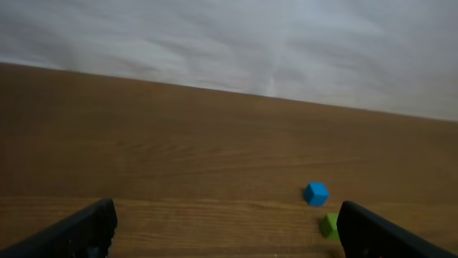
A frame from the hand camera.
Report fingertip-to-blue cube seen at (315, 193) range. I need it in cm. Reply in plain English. Distance from the fingertips to the blue cube seen at (315, 193): 31.7 cm.
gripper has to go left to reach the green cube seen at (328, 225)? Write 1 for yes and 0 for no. 0
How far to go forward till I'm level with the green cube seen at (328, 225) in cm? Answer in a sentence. The axial distance from the jaws to the green cube seen at (328, 225) is 17.4 cm.
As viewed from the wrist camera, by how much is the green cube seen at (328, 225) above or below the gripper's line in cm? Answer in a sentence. The gripper's vertical error to the green cube seen at (328, 225), expressed in its own frame, is 19.8 cm down.
